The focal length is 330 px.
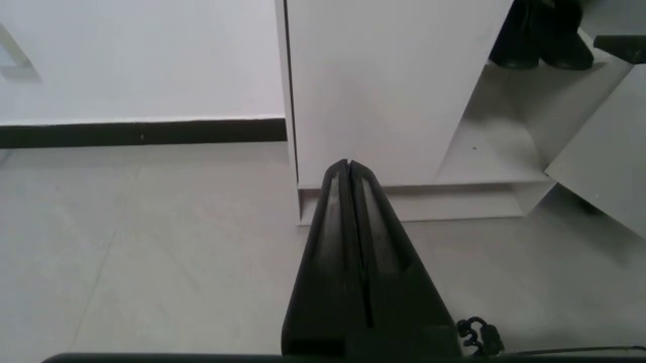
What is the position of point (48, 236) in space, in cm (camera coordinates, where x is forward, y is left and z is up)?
(57.4, 47.8, -8.8)

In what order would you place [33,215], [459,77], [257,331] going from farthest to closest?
[33,215] > [257,331] > [459,77]

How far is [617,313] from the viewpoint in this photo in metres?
0.51

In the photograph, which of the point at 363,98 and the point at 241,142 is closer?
the point at 363,98

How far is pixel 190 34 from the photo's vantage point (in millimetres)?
537

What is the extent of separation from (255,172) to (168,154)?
19.3cm

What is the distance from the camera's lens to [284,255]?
0.56 metres

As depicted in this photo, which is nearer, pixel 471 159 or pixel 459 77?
pixel 459 77

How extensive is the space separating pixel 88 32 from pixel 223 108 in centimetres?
24.1

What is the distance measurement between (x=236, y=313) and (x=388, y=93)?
388 millimetres

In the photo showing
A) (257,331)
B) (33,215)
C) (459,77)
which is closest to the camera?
(459,77)

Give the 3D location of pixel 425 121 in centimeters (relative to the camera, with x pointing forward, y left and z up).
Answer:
(41.4, -13.5, 8.3)

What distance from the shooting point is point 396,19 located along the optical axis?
31.5 centimetres

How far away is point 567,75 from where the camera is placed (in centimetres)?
46.7

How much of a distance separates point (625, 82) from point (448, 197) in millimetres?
304

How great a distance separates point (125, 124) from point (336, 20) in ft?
1.73

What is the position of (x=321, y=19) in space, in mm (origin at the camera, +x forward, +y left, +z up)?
(312, -2, 161)

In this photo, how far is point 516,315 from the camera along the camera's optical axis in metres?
0.51

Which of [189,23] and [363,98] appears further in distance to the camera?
[189,23]

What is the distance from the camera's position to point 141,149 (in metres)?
0.69

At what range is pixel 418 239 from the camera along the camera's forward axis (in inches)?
23.23

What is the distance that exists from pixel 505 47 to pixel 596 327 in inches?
17.60

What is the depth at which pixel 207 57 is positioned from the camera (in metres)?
0.57
